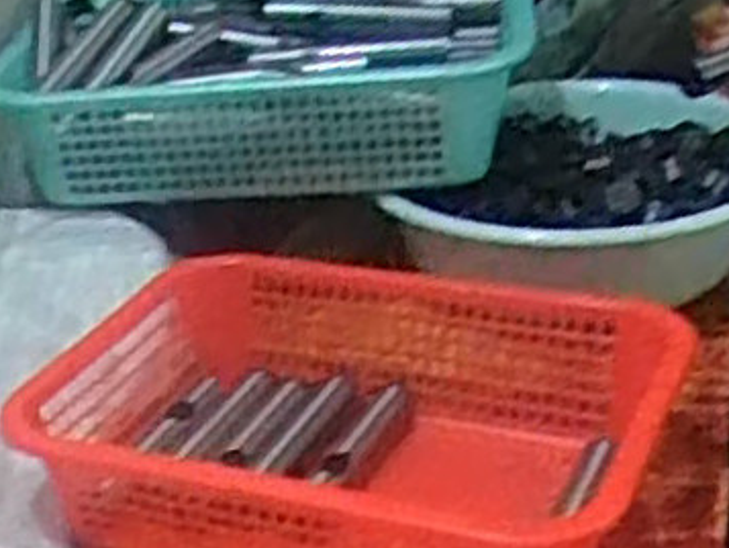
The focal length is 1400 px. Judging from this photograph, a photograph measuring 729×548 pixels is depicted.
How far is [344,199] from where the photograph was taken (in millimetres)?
903

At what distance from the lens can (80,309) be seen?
87.3 centimetres

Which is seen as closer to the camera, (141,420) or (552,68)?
(141,420)

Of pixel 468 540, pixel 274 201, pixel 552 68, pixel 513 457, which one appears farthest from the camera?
pixel 552 68

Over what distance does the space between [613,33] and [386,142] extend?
31.1cm

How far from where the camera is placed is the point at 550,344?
2.703 ft

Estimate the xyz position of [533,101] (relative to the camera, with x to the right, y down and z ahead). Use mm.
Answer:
(120, -123, 1009)

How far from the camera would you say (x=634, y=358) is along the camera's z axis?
0.778 m

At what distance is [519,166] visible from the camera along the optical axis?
3.081 ft

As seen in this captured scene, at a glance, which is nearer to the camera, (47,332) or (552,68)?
(47,332)

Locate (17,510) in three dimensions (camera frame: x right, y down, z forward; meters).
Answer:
(-0.193, 0.132, 0.763)

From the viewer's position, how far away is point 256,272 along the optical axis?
0.860 m

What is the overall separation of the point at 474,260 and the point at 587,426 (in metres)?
0.120

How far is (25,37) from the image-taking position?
37.28 inches

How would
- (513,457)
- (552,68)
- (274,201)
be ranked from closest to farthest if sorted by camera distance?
1. (513,457)
2. (274,201)
3. (552,68)

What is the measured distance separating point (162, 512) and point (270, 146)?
0.267 metres

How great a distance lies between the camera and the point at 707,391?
33.75 inches

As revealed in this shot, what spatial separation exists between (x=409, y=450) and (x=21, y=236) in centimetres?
29.4

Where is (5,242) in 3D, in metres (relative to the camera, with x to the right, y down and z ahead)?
(-0.233, -0.021, 0.891)

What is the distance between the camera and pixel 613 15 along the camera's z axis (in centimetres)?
111.2

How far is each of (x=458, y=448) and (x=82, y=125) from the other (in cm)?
31.1

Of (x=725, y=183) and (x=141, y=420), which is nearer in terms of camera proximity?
(x=141, y=420)

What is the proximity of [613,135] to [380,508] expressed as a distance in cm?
42.6
